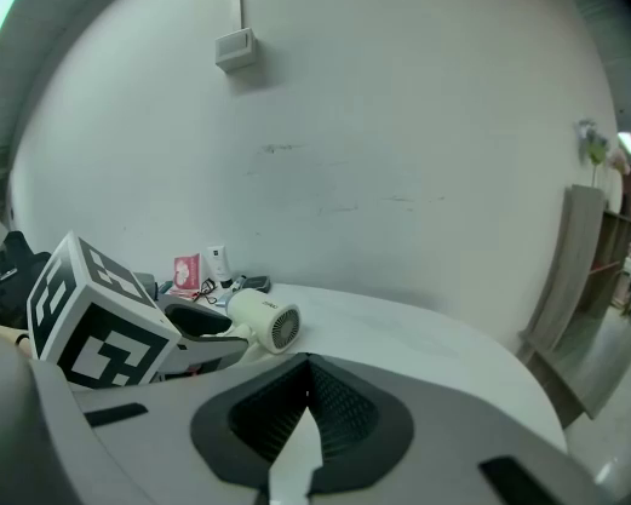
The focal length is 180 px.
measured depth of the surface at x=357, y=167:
37.8 cm
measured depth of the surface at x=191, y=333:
18.5 cm
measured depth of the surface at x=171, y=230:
44.0 cm
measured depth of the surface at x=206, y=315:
19.3 cm
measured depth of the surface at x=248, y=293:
26.7 cm
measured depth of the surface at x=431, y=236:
41.0 cm
